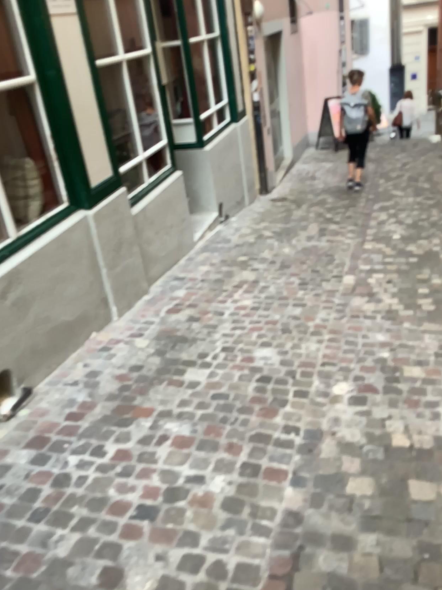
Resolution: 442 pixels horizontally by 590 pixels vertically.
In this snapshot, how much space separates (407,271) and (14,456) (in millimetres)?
3031

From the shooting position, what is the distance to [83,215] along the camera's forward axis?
11.2 ft

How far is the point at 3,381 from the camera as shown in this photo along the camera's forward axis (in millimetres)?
2762

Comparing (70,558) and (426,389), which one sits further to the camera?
(426,389)

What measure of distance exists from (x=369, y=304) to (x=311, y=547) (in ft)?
6.97

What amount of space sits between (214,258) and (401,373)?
2383 millimetres

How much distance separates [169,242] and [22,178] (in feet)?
6.15

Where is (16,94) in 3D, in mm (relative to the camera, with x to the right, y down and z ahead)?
(-1058, -1035, 2909)

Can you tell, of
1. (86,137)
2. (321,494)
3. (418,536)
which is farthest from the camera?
(86,137)

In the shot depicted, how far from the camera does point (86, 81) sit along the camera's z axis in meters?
3.39

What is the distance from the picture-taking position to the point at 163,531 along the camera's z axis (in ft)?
6.63

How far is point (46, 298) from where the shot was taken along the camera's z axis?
3062 mm

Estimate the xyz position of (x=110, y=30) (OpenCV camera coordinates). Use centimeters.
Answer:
(-80, -190, 402)

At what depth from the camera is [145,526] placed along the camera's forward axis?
2.05 m

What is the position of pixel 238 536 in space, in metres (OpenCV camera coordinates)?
(0.06, 0.83, 1.98)

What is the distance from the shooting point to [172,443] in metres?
2.50

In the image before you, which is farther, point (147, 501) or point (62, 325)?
point (62, 325)

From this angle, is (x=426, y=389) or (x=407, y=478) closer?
(x=407, y=478)

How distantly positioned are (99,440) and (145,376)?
59 cm

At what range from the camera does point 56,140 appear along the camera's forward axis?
3291 millimetres

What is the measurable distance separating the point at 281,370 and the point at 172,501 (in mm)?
1078

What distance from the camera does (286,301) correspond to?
3918mm

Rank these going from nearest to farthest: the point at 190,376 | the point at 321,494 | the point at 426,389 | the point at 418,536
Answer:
the point at 418,536
the point at 321,494
the point at 426,389
the point at 190,376
